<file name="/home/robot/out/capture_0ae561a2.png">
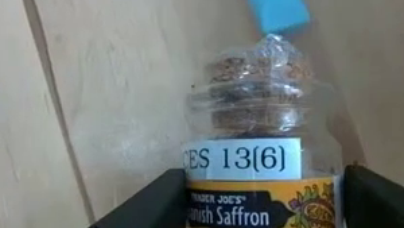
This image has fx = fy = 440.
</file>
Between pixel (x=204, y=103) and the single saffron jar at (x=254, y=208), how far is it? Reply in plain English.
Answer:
About 2.9 centimeters.
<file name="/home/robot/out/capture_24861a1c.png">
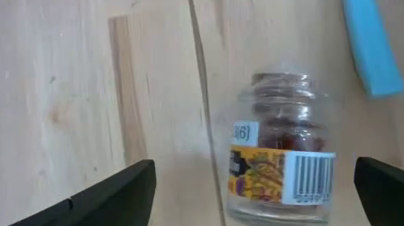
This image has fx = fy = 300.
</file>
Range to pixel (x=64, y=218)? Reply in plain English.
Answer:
Close to 6.7 centimeters.
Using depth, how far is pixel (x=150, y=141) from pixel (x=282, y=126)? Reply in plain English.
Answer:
Looks like 7.1 centimeters.
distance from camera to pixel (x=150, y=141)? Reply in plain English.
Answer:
That's 15.2 centimeters.
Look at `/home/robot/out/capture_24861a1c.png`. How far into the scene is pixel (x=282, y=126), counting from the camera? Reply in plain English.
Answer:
About 10.6 centimeters from the camera.
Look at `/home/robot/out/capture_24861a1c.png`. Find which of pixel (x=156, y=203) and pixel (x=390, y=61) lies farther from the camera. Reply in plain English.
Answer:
Pixel (x=156, y=203), I'd say.
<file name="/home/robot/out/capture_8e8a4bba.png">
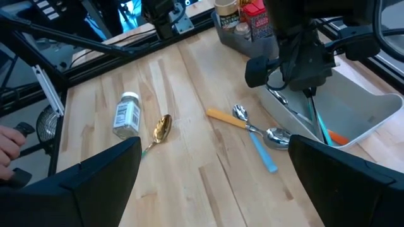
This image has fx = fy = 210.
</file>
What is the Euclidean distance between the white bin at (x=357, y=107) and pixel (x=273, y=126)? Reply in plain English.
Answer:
~14.6 centimeters
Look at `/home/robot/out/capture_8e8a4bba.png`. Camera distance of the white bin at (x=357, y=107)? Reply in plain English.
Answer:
The white bin at (x=357, y=107) sits about 36.3 centimeters away.
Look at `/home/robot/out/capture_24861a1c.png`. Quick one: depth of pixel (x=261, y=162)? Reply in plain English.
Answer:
Maybe 10.4 centimeters.
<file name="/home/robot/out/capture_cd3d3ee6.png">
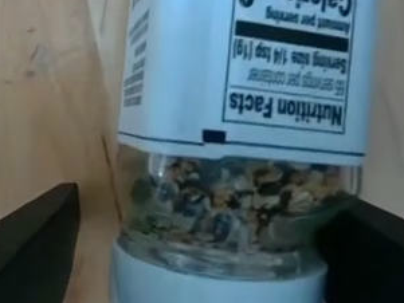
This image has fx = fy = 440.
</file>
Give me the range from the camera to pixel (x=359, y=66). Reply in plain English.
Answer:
About 7.9 centimeters from the camera.
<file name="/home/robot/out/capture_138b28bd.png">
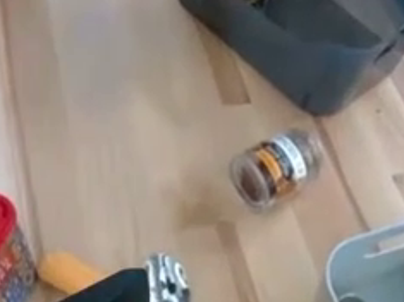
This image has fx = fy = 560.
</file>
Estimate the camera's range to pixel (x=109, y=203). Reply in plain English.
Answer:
The depth is 38.0 centimeters.
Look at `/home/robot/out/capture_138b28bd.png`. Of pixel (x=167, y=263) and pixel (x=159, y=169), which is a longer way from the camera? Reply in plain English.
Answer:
pixel (x=159, y=169)
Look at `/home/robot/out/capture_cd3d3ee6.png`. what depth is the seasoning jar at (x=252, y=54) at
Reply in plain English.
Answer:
7.3 centimeters or so.
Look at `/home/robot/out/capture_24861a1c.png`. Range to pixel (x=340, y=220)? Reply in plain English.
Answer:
Pixel (x=340, y=220) sits about 12.9 centimeters away.
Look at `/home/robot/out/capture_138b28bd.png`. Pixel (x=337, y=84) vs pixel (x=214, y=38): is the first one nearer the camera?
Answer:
Yes.
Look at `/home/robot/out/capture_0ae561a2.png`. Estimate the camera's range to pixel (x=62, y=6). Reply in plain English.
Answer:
Maybe 13.1 centimeters.
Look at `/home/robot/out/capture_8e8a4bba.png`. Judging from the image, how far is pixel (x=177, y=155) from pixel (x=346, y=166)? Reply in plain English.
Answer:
Around 36.9 centimeters, point to point.
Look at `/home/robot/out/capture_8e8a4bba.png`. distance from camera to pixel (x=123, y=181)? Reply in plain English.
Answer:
Roughly 8.6 centimeters.
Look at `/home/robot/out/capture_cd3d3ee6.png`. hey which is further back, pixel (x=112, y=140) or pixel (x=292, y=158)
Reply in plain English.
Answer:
That would be pixel (x=112, y=140).
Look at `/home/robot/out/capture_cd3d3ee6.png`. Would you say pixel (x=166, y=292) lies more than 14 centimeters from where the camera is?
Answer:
No.
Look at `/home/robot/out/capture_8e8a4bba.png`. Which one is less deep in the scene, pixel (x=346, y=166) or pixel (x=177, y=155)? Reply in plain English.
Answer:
Pixel (x=346, y=166), by the look of it.
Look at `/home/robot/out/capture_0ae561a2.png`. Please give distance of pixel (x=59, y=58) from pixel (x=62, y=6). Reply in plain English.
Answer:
Estimated: 1.5 centimeters.
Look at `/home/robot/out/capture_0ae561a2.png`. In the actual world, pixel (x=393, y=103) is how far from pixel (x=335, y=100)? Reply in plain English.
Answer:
~1.7 centimeters
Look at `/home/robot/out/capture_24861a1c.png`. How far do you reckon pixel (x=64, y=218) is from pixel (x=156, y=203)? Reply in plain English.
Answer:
Just about 8.4 centimeters.
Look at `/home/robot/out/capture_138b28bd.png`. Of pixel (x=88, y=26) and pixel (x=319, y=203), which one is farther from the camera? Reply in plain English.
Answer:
My answer is pixel (x=88, y=26).
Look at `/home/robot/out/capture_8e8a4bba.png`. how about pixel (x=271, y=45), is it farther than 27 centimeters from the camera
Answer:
Yes.
